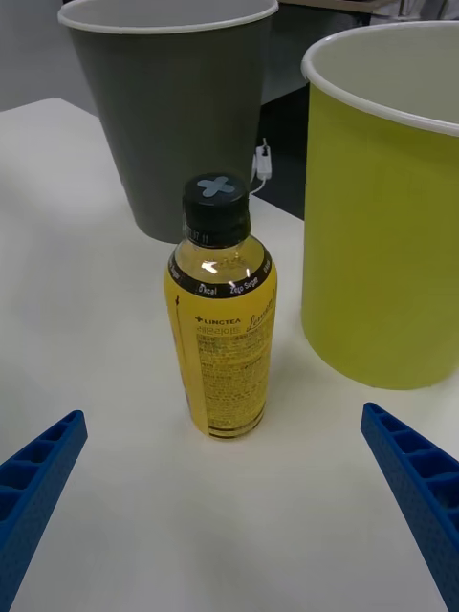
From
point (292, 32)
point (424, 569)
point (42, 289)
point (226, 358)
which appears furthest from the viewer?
point (292, 32)

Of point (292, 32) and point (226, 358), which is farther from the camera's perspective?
point (292, 32)

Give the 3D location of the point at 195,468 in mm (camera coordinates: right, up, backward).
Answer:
(-23, -123, -290)

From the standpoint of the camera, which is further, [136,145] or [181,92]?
[136,145]

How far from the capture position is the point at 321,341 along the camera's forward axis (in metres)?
0.338

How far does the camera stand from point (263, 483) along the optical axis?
280 millimetres

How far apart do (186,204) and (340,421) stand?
0.230 m

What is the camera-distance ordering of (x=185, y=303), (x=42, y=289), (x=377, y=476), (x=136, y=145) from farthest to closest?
(x=42, y=289)
(x=136, y=145)
(x=377, y=476)
(x=185, y=303)

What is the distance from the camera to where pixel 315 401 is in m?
0.324

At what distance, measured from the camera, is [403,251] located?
216mm

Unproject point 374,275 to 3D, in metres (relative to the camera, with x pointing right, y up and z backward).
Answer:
(0.096, 0.022, -0.243)

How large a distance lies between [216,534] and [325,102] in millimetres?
281

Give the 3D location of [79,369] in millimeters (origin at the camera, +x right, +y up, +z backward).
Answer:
(-137, -57, -354)

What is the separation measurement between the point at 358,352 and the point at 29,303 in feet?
1.134

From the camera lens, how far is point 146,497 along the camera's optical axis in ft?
0.904

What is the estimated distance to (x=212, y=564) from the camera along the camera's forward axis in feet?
0.807

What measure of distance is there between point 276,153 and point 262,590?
232.6 centimetres

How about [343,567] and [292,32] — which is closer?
[343,567]

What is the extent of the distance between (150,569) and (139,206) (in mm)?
370

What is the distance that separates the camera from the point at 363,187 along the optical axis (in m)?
0.207

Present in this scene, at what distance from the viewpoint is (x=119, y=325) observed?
390 mm

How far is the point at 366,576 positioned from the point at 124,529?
16.4cm

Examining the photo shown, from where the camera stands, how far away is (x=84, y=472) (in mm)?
289
